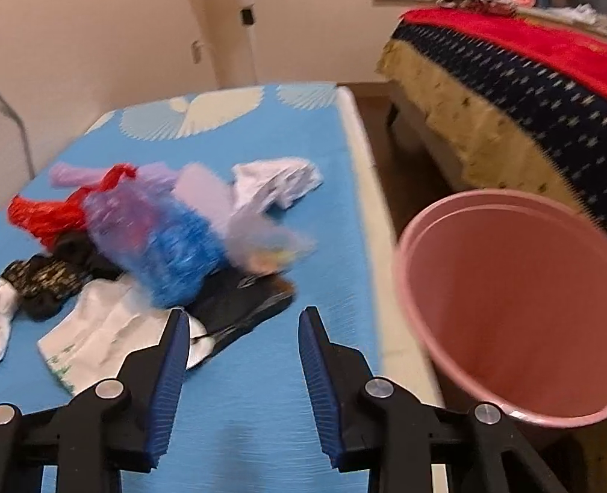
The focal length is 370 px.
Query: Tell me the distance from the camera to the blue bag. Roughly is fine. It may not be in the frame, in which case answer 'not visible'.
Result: approx. 225 mm
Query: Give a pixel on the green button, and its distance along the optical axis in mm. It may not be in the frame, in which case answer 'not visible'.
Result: not visible
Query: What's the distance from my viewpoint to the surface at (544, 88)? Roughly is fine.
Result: approx. 356 mm
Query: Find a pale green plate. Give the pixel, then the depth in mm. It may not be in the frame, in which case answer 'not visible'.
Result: not visible
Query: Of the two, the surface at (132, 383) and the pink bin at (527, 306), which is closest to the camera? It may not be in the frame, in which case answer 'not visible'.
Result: the surface at (132, 383)
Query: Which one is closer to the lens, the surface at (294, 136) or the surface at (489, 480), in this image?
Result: the surface at (489, 480)
